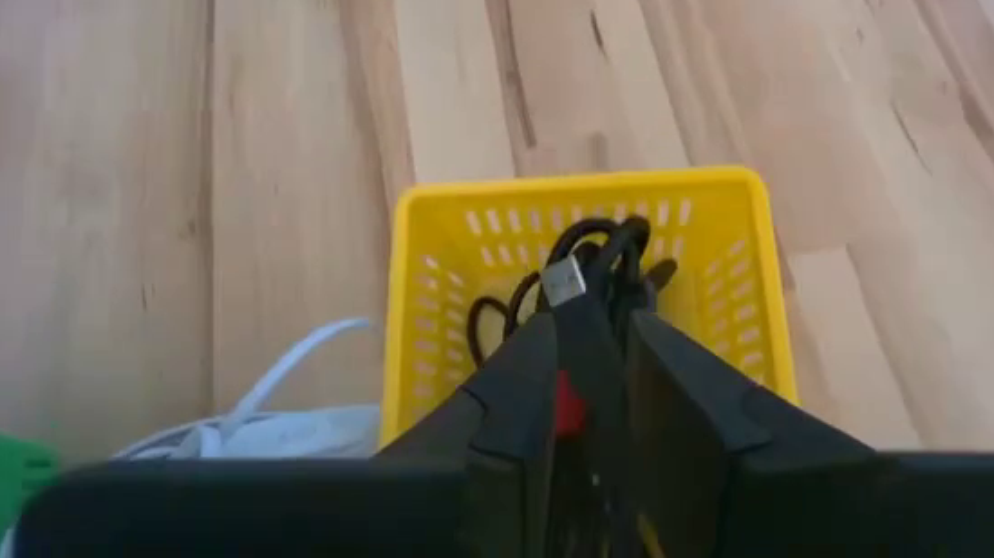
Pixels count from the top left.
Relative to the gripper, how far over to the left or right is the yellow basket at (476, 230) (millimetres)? 31 mm left, roughly.
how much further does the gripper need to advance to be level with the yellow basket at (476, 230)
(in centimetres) 9.6 cm from the fingertips.
